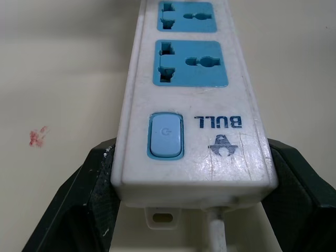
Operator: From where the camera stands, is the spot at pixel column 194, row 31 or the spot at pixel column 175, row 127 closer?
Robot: the spot at pixel column 175, row 127
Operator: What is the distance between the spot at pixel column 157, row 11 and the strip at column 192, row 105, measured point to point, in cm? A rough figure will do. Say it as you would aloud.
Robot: eight centimetres
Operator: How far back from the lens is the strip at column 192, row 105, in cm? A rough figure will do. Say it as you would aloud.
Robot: eight centimetres
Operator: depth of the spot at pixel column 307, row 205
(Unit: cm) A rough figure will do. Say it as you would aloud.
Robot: six centimetres
